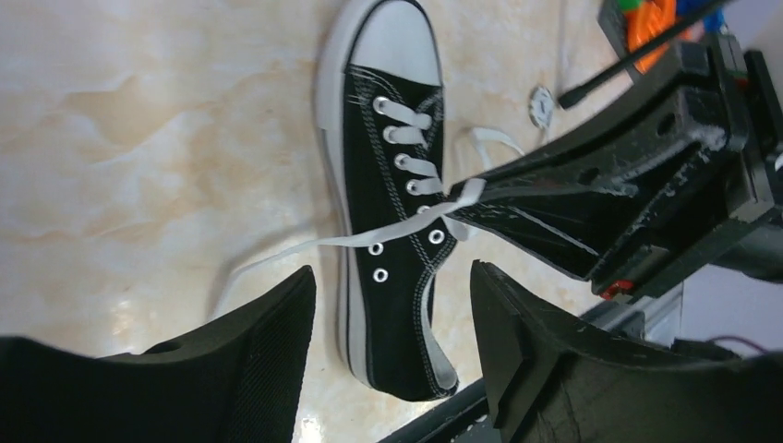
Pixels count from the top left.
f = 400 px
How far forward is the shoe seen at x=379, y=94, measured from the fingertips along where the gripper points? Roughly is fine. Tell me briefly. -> I'd say 0.12 metres.
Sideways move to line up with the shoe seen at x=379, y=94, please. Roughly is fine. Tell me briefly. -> 0.01 metres to the left, approximately.
